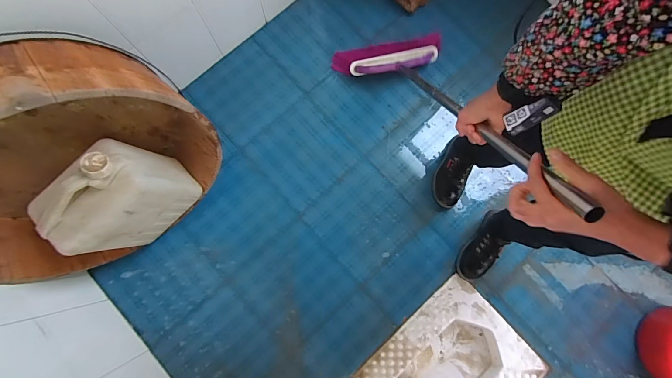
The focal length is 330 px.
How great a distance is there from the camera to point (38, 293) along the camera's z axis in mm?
807

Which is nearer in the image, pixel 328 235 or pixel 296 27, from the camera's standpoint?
pixel 328 235

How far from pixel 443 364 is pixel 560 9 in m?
1.04

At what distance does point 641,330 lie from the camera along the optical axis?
100.2 centimetres

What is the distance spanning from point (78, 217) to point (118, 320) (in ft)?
1.39

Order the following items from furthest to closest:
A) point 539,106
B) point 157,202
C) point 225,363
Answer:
point 225,363
point 157,202
point 539,106

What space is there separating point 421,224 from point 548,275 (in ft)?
1.38

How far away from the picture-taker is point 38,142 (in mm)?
728

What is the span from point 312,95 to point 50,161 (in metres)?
0.73

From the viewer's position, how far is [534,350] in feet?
3.16

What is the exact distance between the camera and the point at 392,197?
3.465 ft

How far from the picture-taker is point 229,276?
3.325 feet

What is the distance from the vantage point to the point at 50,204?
0.69 m

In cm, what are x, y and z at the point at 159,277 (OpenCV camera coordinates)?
(-54.5, 27.3, 100.9)

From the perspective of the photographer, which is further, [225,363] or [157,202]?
[225,363]

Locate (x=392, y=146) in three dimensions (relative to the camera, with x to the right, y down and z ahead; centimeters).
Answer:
(19.0, -14.2, 109.0)

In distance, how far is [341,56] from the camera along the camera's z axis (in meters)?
1.10

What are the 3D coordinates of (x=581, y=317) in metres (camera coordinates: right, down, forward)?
(0.745, 0.390, 0.990)

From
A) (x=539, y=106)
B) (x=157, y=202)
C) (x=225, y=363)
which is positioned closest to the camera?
(x=539, y=106)

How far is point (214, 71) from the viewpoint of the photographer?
110.3cm

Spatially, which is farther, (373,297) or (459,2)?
(459,2)

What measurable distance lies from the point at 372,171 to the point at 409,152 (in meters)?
0.14

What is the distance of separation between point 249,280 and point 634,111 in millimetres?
958
